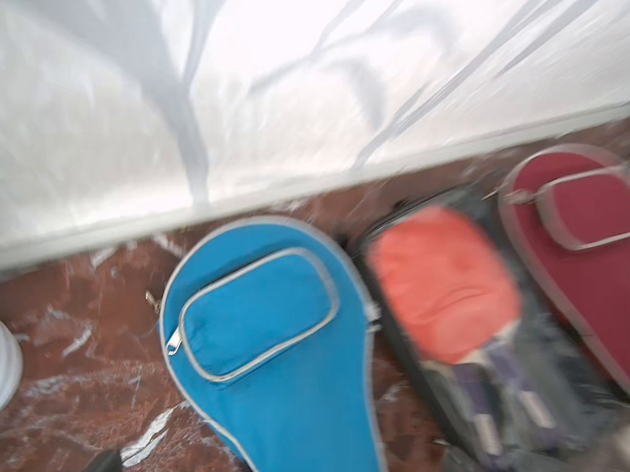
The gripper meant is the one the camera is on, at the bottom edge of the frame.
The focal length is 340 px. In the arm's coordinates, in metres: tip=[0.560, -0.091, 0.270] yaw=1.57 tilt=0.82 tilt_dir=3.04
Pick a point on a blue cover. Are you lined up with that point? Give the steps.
Blue cover: at (268, 299)
Going straight down, the gripper lands at: (253, 424)
Offset right in the image: about 0.012 m
Offset up in the image: about 0.106 m
Image right, in the arm's axes = (cos(yaw), sin(yaw)) = (cos(1.57), sin(1.57)) = (0.001, 1.000)
Image up, in the arm's axes = (-sin(yaw), cos(yaw)) = (-1.000, 0.001)
Move = offset right * image right + offset up * image up = 0.012 * (0.001, 1.000) + 0.106 * (-1.000, 0.001) = (-0.106, 0.012) m
Target = tip + move = (0.560, -0.091) + (-0.106, 0.012) = (0.454, -0.079) m
Length of the move = sqrt((-0.106)^2 + 0.012^2) = 0.107 m
Lined up (within 0.02 m)? 0.107 >= 0.02, so no
